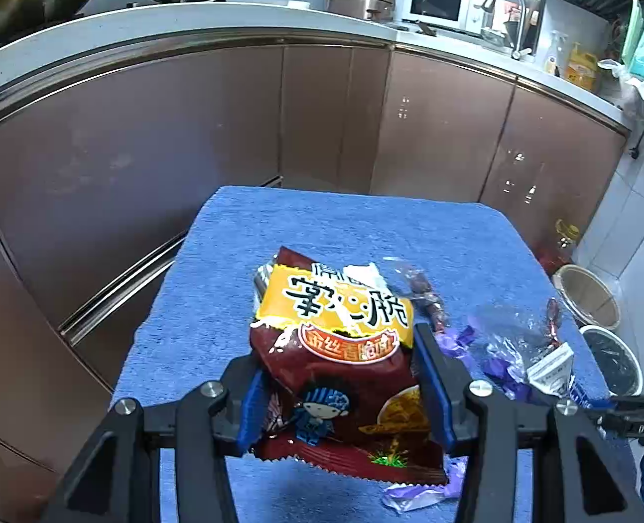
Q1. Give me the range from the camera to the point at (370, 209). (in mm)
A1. About 520 mm from the camera.

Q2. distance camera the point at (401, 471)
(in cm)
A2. Looks like 9.1 cm.

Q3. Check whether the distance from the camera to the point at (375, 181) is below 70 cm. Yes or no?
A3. No

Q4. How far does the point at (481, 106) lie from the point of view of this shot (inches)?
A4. The point at (481, 106) sits about 32.7 in away.

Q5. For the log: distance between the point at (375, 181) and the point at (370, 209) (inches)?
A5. 30.0 in

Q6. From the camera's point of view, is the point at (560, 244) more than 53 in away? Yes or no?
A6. No

